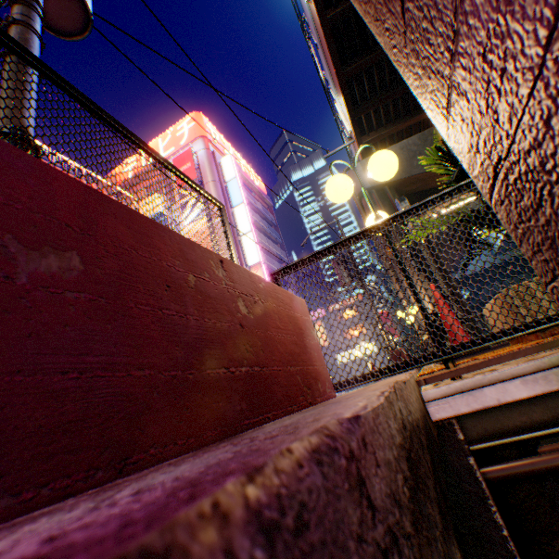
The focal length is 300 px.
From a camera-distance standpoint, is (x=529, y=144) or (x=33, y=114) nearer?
(x=529, y=144)

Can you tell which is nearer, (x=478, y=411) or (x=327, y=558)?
(x=327, y=558)

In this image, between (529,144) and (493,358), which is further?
(493,358)

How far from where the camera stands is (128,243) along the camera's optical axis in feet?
2.98

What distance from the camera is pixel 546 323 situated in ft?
6.18

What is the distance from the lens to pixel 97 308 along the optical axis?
73 centimetres

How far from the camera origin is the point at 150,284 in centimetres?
92

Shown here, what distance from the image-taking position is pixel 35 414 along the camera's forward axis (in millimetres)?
536

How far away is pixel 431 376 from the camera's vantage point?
84.9 inches

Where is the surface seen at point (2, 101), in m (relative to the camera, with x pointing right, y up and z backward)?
(-1.97, 1.27, -2.15)

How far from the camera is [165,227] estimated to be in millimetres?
1112

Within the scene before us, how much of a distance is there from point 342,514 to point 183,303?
0.87m

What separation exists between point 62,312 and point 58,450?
0.88 feet

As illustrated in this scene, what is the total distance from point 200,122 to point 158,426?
38.3 meters

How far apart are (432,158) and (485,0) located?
282 cm

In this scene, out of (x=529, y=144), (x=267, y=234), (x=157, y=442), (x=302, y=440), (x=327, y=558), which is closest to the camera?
(x=327, y=558)

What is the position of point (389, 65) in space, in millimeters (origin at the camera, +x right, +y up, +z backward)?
(3774, 7326, -10060)

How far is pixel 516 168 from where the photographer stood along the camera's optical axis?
96cm

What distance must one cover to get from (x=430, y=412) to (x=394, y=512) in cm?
197

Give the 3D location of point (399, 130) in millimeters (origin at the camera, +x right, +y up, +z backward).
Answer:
(5024, 6273, -12353)

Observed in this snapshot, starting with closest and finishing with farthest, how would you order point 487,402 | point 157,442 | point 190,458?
1. point 190,458
2. point 157,442
3. point 487,402

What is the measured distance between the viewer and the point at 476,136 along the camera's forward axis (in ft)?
3.67

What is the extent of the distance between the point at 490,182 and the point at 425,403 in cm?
155
